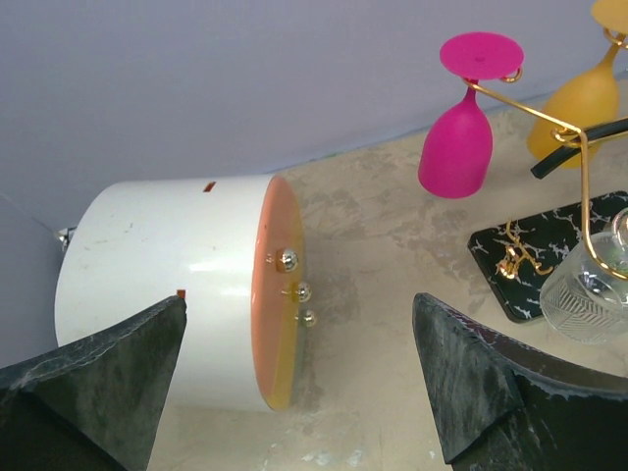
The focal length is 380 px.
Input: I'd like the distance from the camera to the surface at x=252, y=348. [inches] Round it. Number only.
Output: 11
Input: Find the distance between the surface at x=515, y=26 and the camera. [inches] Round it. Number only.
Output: 24
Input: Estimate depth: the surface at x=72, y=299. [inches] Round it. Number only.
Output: 12
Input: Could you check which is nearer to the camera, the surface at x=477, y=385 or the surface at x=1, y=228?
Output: surface at x=477, y=385
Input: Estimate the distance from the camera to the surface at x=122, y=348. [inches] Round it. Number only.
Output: 4
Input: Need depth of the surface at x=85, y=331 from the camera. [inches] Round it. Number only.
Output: 12
